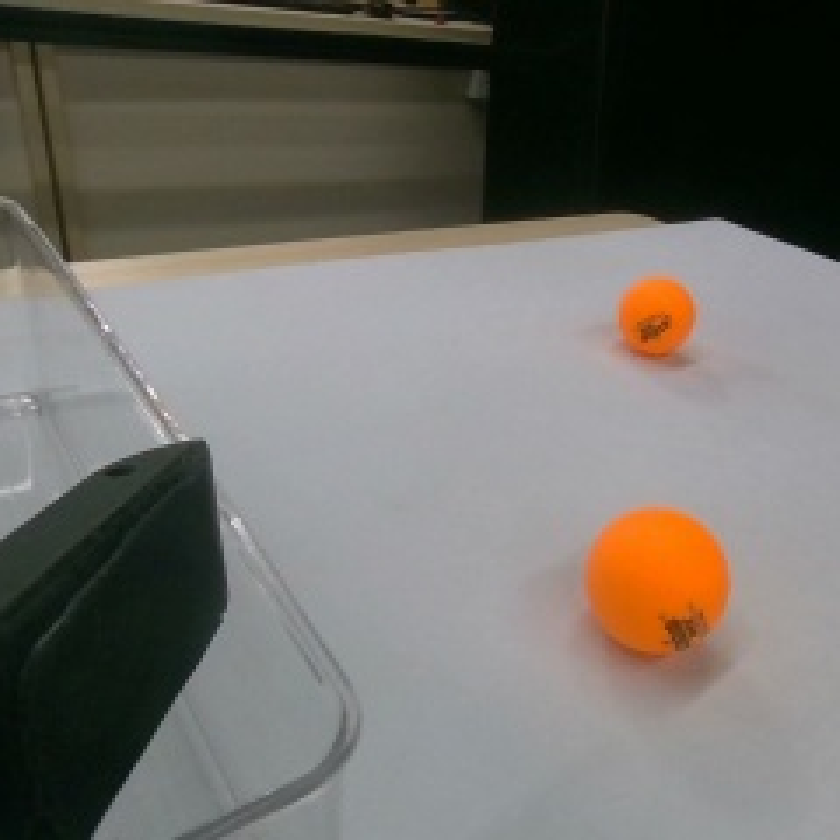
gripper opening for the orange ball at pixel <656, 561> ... 3.7 centimetres
